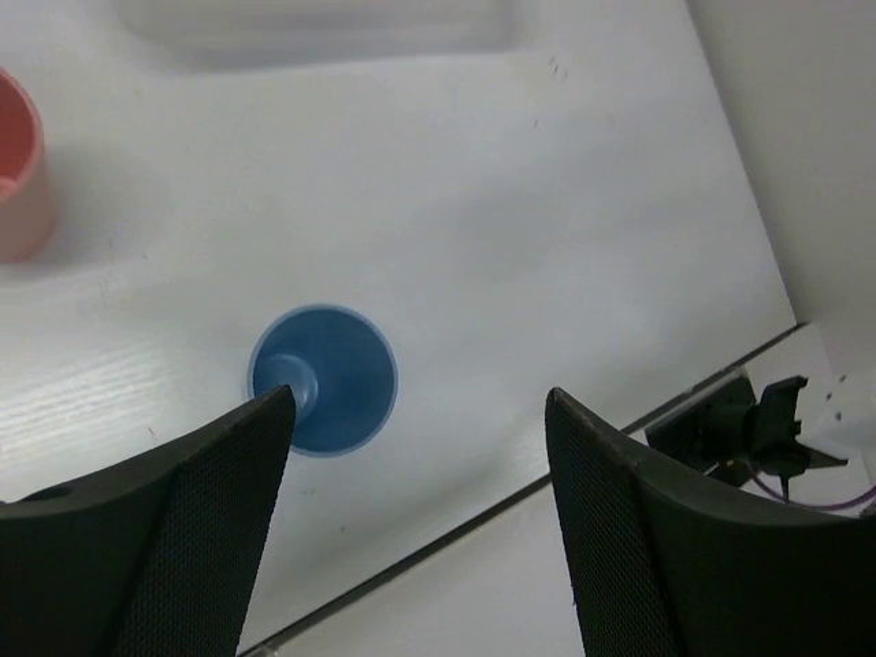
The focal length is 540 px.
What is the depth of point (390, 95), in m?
0.49
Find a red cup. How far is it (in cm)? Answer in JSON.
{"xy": [29, 215], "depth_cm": 28.9}
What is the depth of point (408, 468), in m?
0.45
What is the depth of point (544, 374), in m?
0.53
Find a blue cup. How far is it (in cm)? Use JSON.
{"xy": [323, 352], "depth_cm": 37.3}
